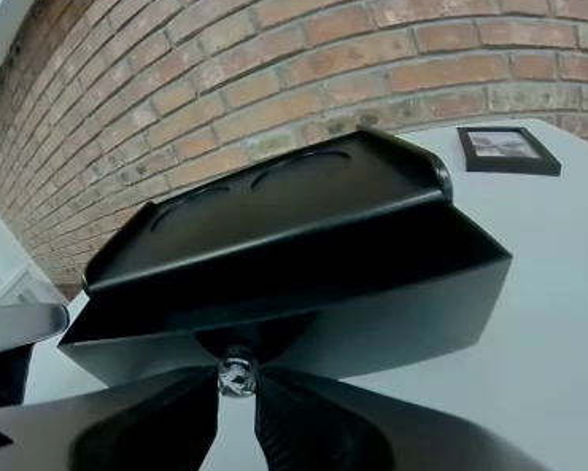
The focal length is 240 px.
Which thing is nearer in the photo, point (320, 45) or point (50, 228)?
point (320, 45)

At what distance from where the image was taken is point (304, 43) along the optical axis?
367 millimetres

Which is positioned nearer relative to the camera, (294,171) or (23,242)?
(294,171)

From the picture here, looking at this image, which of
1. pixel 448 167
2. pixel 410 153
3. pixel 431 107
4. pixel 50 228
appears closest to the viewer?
pixel 410 153

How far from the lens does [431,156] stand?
0.113 metres

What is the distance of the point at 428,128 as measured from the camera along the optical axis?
0.416m

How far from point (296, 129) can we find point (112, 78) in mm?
460

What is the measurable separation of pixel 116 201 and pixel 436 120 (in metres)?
0.853

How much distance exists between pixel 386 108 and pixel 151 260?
0.452 metres

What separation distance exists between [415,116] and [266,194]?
0.394 meters

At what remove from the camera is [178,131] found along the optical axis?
484 mm

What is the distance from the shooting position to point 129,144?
0.512 meters

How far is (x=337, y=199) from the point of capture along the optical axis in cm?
13.2

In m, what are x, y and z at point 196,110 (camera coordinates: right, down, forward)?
(-0.198, -0.271, 0.454)

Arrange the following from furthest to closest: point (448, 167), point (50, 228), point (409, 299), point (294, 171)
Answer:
point (50, 228)
point (448, 167)
point (294, 171)
point (409, 299)

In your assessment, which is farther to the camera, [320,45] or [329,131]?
[329,131]

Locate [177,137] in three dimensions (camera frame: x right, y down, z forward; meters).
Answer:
(-0.262, -0.233, 0.494)

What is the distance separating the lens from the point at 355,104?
416 millimetres

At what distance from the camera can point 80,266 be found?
0.905m

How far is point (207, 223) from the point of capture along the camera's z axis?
15.5cm

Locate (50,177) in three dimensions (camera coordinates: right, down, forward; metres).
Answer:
(-0.897, -0.244, 0.608)

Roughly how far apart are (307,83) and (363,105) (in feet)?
0.351

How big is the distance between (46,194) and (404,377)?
1223mm
